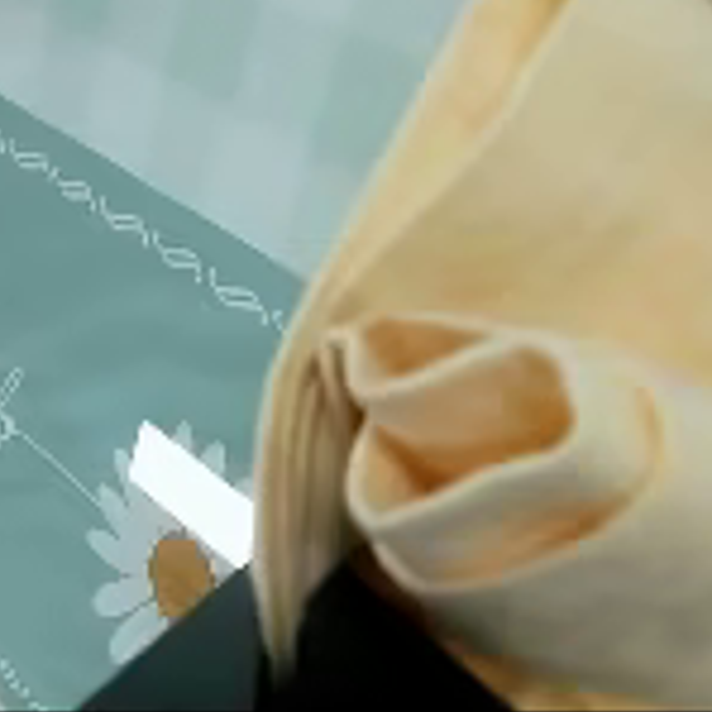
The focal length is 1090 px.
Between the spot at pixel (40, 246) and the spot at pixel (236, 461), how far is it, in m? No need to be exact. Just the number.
0.15
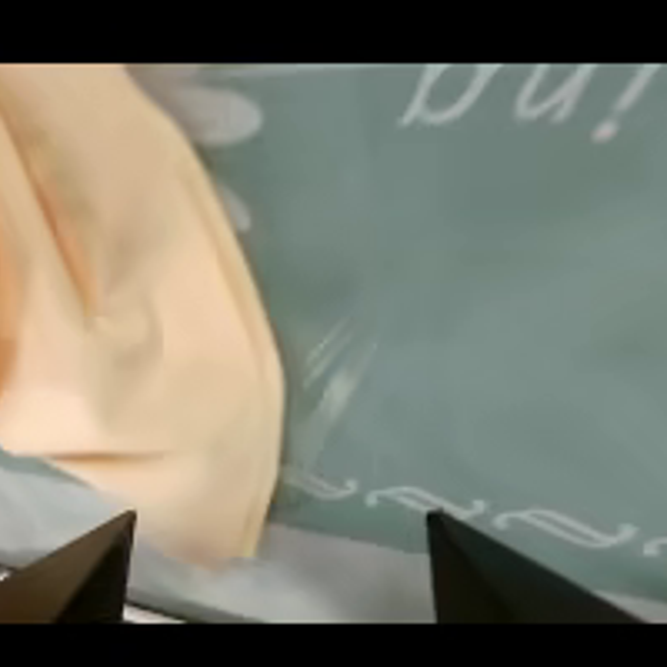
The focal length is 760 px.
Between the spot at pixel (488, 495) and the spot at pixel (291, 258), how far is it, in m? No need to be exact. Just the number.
0.08
